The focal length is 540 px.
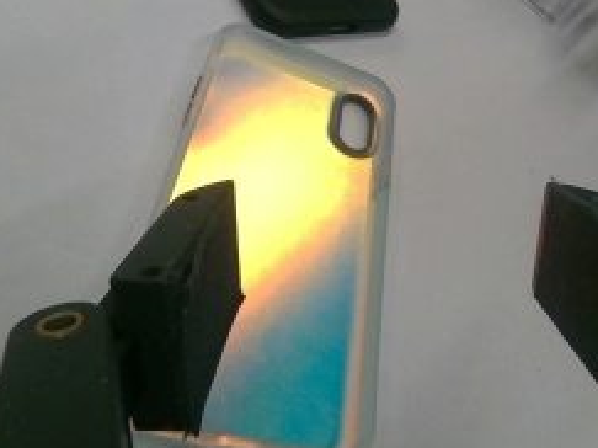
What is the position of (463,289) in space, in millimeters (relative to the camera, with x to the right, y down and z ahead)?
(62, 24, 196)

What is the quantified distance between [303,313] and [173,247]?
0.093m

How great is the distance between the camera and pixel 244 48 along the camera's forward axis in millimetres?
212

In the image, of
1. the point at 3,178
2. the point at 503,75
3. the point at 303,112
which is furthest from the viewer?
the point at 503,75

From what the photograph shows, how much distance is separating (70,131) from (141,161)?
0.88 inches

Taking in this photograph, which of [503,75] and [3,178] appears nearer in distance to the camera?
[3,178]

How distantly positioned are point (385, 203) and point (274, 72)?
0.222 ft

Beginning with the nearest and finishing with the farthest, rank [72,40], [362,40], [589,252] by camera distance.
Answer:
[589,252] < [72,40] < [362,40]

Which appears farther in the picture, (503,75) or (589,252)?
(503,75)

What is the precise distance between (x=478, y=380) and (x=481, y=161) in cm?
10.0

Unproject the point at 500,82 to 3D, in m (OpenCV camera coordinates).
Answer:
(0.105, -0.074, 0.269)

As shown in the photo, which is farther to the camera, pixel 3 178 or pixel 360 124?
pixel 360 124

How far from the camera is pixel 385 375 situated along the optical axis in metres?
0.168

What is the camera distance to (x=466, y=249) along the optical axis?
20.6 cm

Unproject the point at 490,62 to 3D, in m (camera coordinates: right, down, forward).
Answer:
(0.102, -0.085, 0.275)

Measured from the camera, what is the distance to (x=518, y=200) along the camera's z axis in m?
0.231

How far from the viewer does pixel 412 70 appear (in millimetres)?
246

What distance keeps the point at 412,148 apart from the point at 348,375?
102 mm

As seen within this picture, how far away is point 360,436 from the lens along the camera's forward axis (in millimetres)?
156

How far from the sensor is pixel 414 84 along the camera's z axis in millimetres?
242

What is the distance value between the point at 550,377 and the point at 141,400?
16.6 centimetres

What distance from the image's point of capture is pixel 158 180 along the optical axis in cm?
17.1

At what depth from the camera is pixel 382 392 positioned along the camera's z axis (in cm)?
16.5
